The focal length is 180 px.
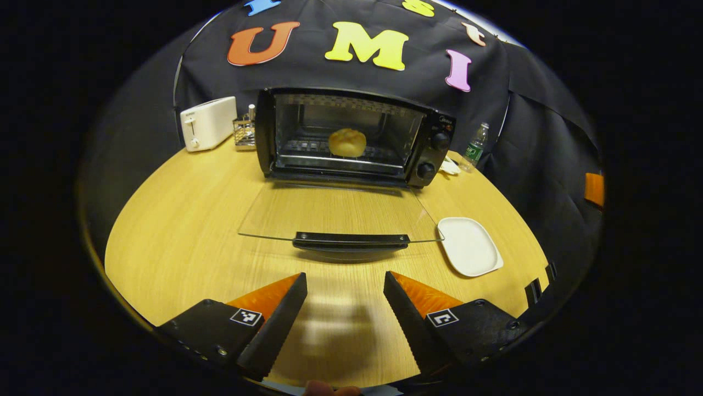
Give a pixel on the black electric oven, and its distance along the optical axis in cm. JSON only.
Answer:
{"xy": [432, 155], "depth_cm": 29.6}

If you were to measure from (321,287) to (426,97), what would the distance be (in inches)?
34.15

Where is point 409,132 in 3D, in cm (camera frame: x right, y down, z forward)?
(11.6, -15.4, 30.7)

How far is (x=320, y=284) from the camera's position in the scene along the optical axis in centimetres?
18.5

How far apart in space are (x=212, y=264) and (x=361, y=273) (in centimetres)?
20.0

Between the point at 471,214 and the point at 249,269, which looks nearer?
the point at 249,269

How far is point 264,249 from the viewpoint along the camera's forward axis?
0.674 ft

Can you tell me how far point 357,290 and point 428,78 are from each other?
891 mm

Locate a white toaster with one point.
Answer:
[207,122]

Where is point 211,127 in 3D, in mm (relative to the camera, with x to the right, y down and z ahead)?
(-389, -237, 331)

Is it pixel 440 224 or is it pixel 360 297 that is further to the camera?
pixel 440 224

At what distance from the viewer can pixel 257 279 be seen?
0.170 meters

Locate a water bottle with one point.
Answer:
(475, 146)

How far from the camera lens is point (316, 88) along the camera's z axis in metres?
0.207

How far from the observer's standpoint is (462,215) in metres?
0.324

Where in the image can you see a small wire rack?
(244,132)

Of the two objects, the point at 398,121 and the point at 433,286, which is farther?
the point at 398,121

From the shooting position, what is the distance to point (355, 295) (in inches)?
7.05

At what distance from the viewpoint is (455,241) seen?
25.9 centimetres

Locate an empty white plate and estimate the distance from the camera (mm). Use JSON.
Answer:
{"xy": [468, 246], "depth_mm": 256}

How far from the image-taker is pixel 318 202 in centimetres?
29.3

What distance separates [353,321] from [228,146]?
0.561 m
